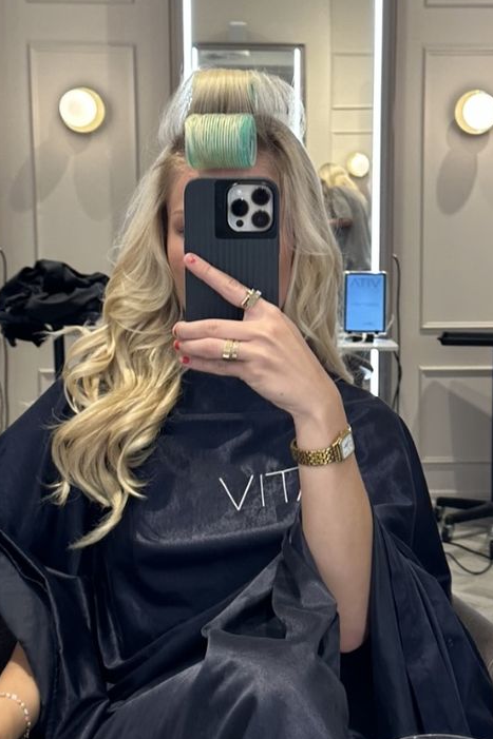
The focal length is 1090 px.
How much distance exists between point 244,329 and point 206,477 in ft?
1.14

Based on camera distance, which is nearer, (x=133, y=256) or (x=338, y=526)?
(x=338, y=526)

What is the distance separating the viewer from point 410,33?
434 cm

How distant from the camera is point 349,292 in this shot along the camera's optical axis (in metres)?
3.94

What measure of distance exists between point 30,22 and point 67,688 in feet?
11.5

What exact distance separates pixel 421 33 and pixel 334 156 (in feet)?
1.93

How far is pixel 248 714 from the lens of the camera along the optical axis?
39.5 inches

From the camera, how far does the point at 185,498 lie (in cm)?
132

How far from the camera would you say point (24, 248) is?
14.2 ft

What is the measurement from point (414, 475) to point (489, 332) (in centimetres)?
290

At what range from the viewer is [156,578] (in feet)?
4.25

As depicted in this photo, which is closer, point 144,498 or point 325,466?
point 325,466

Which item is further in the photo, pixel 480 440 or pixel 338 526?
pixel 480 440

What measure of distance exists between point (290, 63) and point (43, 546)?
331cm

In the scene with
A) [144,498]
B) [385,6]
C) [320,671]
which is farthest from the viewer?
[385,6]

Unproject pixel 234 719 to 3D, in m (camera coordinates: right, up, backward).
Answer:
(-0.01, -0.33, -1.00)

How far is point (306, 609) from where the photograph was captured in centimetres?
110

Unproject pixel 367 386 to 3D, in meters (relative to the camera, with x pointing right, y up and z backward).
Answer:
(0.47, -0.07, -4.27)

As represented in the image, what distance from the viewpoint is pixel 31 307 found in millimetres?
3779

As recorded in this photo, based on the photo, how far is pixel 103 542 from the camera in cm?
134

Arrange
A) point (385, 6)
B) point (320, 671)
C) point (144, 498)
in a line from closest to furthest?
point (320, 671) < point (144, 498) < point (385, 6)

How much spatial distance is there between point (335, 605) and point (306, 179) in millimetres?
537

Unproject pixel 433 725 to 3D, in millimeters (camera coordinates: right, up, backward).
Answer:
(201, -384, -1159)
